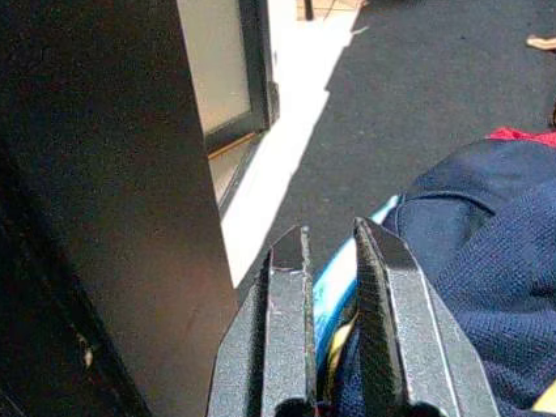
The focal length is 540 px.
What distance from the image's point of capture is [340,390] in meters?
0.113

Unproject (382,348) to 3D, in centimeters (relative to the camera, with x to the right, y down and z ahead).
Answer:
(1.5, 2.0, 7.9)

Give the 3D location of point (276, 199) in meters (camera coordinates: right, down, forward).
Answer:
(-0.004, -0.017, 0.944)

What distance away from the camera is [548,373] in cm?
11.5

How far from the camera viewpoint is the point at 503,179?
0.532 feet

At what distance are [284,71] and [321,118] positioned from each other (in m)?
0.127

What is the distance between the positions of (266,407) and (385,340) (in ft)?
0.066

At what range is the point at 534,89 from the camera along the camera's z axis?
1129 millimetres

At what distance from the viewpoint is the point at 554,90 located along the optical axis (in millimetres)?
1121

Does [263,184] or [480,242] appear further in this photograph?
[263,184]

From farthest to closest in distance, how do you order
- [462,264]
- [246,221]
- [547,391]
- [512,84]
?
[512,84] > [246,221] > [462,264] > [547,391]

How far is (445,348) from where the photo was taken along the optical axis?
76mm

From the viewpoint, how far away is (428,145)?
1018mm

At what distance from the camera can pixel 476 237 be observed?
0.141 m

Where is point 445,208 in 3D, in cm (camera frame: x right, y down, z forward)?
(4.7, 0.0, 15.4)

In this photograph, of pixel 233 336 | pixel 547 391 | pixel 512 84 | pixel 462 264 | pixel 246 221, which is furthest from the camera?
pixel 512 84

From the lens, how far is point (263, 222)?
0.908 m

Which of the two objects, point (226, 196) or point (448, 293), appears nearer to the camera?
point (448, 293)

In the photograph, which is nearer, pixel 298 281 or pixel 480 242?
pixel 298 281

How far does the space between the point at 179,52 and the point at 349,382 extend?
15.0cm

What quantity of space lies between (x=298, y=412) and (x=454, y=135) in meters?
1.036

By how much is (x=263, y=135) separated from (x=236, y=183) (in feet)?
0.486

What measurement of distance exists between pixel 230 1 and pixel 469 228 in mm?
849
